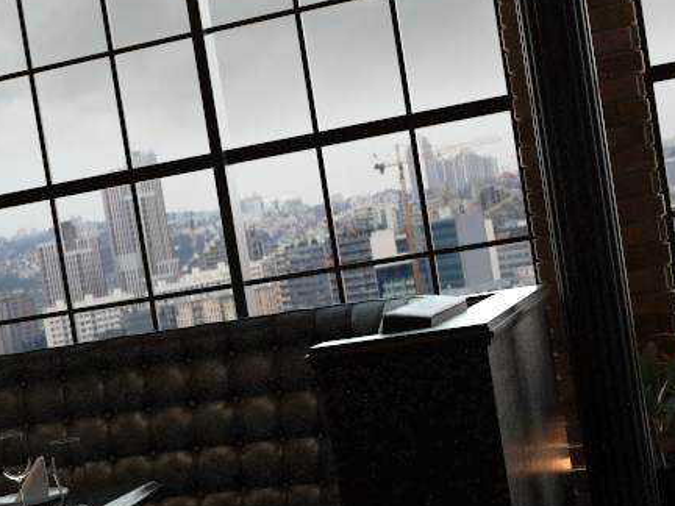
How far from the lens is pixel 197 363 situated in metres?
5.35

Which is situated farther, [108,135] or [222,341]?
[108,135]

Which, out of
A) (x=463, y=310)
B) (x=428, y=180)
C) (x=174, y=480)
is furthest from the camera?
(x=428, y=180)

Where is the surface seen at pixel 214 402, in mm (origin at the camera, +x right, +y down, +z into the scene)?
(-471, 574, 5300)

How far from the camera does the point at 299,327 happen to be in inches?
205

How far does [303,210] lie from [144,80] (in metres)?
0.90

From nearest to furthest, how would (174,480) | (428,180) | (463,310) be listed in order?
(463,310), (174,480), (428,180)

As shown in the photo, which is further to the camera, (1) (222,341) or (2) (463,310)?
(1) (222,341)

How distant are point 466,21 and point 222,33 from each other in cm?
101

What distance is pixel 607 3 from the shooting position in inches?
211

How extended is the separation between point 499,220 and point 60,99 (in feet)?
6.47

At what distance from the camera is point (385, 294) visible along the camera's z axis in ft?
18.9

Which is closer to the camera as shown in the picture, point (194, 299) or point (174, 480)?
point (174, 480)

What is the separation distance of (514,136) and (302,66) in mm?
927

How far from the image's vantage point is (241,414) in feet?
17.3

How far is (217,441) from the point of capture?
5.27 meters

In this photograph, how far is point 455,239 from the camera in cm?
570

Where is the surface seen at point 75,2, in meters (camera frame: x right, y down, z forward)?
(-1.14, -1.09, 6.02)

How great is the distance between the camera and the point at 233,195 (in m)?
5.88

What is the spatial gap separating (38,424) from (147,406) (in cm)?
48

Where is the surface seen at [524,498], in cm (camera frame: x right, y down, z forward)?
(50, 66, 377)

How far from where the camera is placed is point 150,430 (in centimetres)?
534

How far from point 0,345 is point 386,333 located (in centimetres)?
296
